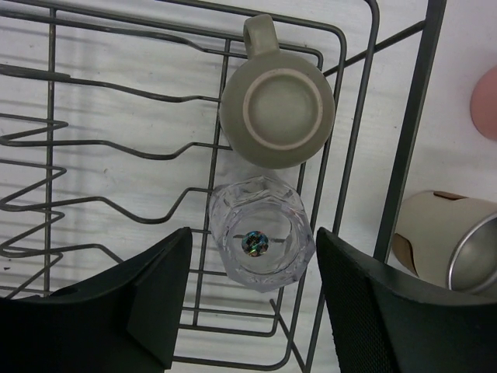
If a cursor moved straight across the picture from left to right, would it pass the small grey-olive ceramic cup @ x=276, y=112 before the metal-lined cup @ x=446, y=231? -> yes
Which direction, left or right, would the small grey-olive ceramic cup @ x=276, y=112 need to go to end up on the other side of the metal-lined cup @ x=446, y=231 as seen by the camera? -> right
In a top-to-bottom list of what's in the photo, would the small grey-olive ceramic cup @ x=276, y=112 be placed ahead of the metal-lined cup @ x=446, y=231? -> yes
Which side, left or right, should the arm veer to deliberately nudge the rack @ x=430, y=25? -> right
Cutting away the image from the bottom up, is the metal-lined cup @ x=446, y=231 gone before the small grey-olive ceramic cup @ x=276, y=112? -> yes
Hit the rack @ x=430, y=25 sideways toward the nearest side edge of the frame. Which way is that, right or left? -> right
